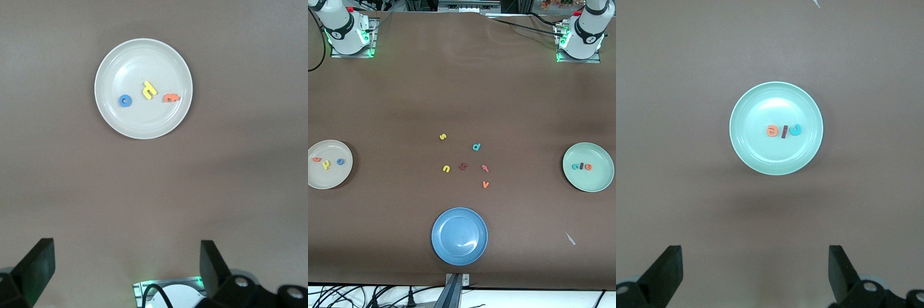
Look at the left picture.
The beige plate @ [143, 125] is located 39.4 centimetres from the end effector's fingertips.
